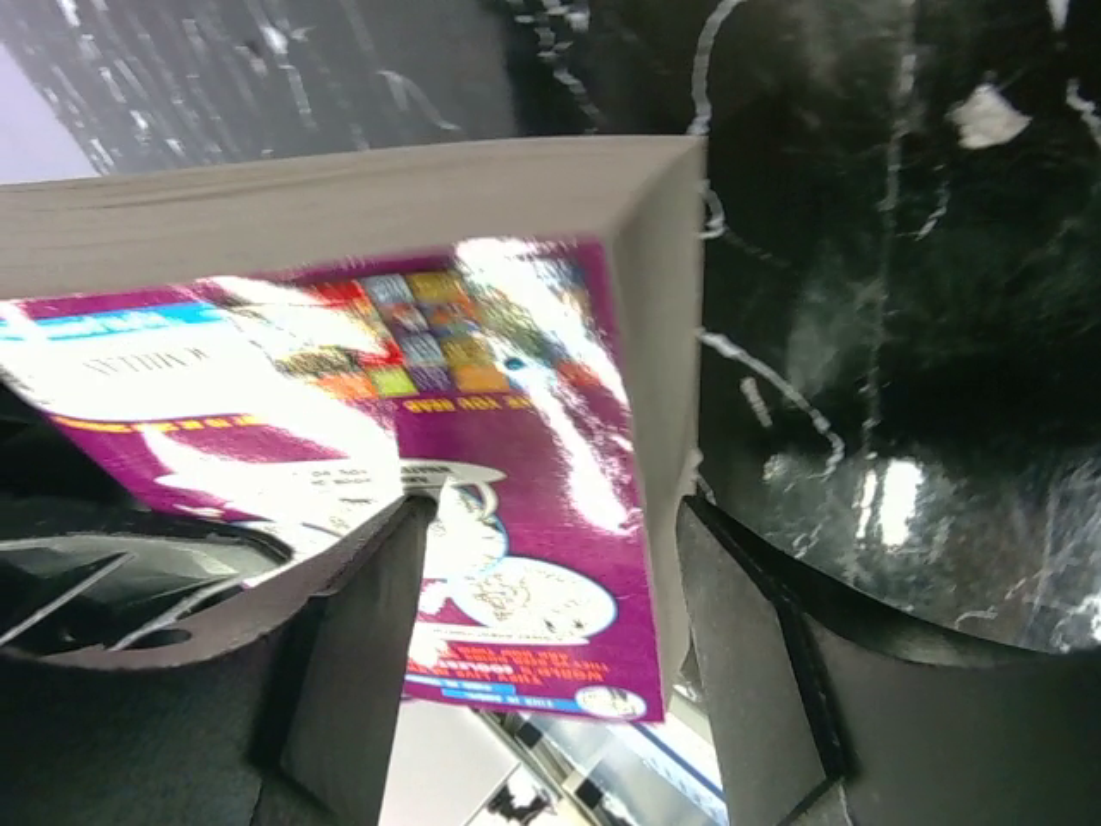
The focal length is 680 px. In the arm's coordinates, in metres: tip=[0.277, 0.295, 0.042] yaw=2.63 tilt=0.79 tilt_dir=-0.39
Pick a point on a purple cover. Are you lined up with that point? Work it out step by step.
Purple cover: at (534, 517)
Going straight down, the gripper lands at: (549, 508)
Offset right in the picture: about 0.005 m, ignoring height (the point only appears left of the landing spot because of the viewpoint)
Offset up in the picture: about 0.013 m
Picture right, in the arm's axes = (cos(yaw), sin(yaw)) = (cos(2.63), sin(2.63)) = (-0.872, 0.490)
Picture up, in the arm's axes = (-sin(yaw), cos(yaw)) = (-0.490, -0.872)
Move = offset right * picture right + offset up * picture up = 0.005 * (-0.872, 0.490) + 0.013 * (-0.490, -0.872) = (-0.011, -0.009) m
New position = tip + move = (0.277, 0.295) + (-0.011, -0.009) = (0.266, 0.286) m
Length of the move = sqrt((-0.011)^2 + (-0.009)^2) = 0.014 m
Lined up (within 0.02 m)? 0.014 < 0.02, so yes
